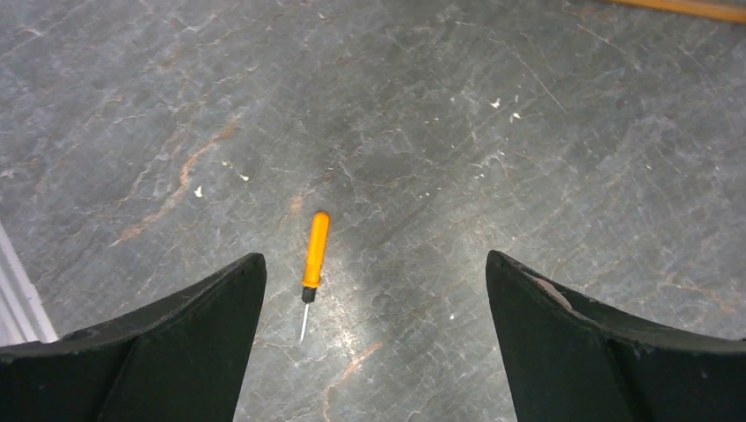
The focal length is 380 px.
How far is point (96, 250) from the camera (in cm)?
37.1
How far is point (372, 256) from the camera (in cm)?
39.3
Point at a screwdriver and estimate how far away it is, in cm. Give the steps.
Pixel: (319, 223)
Edges: (301, 342), (322, 211)
Apparent size = √((322 - 301)² + (342 - 211)²) = 133 px
True size ≈ 13.8 cm
Distance = focal length × true size / apparent size = 380 × 13.8 / 133 = 39.4 cm
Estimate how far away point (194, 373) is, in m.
0.091
